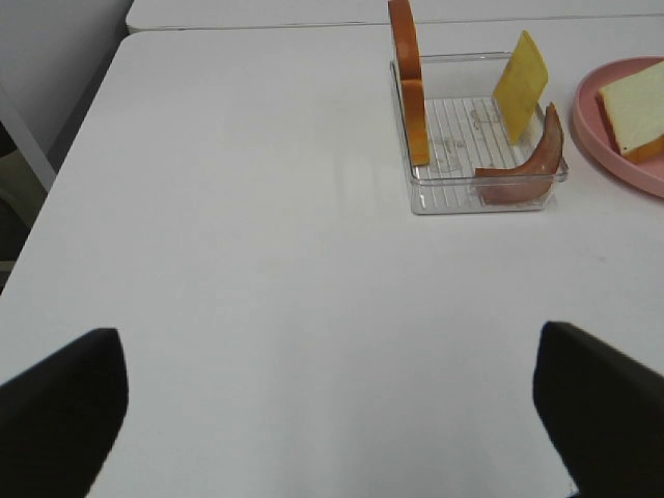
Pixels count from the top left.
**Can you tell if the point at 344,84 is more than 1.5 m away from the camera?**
No.

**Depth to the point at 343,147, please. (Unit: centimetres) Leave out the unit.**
53.6

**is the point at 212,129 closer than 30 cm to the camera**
No.

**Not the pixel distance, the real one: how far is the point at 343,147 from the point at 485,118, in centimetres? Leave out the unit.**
16.0

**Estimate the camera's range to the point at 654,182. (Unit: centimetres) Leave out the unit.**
46.0

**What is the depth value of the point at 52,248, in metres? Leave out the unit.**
0.459

